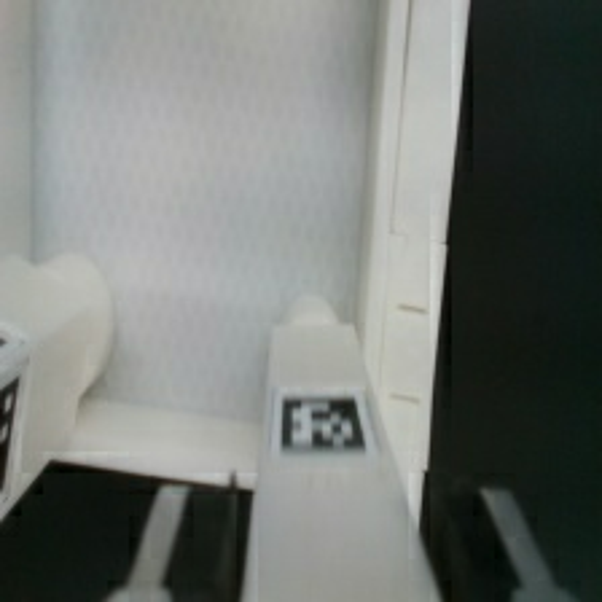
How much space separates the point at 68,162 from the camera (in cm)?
18.1

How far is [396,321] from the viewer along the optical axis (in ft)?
0.540

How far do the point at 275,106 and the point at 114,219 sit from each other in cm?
7.5

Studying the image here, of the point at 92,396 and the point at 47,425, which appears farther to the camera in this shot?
the point at 92,396

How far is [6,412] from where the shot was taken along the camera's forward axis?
0.382 feet

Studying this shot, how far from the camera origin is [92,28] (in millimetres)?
177

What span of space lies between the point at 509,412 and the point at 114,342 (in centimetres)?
18.1

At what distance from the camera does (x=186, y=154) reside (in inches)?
7.18

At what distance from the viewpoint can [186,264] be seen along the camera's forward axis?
0.187 meters

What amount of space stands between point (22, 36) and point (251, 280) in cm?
10.8

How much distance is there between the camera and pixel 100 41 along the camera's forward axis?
0.581ft

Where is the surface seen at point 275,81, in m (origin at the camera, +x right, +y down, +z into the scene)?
(-0.013, -0.051, 0.180)

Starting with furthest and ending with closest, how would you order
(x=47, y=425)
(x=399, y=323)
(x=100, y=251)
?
(x=100, y=251) > (x=399, y=323) > (x=47, y=425)

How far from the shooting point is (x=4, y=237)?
0.170 metres

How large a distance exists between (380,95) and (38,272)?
133mm

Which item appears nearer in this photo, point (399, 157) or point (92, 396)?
point (399, 157)

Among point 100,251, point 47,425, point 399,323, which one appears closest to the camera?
point 47,425

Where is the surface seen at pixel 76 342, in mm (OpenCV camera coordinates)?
(-83, 9, 154)

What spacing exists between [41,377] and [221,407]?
0.076 metres

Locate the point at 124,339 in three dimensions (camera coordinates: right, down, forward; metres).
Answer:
(-0.080, 0.011, 0.189)

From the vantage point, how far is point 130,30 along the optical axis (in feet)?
0.581

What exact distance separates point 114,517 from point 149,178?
0.298 ft

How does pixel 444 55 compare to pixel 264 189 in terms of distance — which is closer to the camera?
pixel 444 55
